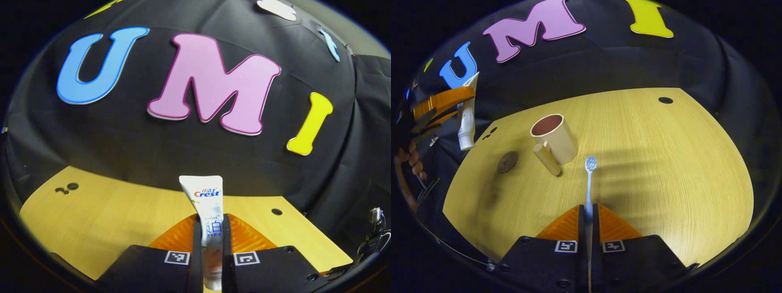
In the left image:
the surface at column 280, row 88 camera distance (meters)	0.386
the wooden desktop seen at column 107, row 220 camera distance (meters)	0.294
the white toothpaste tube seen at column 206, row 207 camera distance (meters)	0.114
